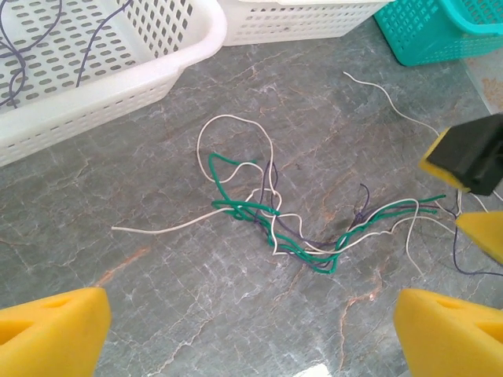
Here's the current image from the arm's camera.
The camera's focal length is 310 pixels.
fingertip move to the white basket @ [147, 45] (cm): 10.7 left / 6.8 up / 27.2 forward
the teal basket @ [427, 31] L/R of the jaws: right
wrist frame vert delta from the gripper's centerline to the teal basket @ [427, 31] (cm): 8.3 up
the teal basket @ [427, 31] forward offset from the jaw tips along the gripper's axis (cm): 36.3
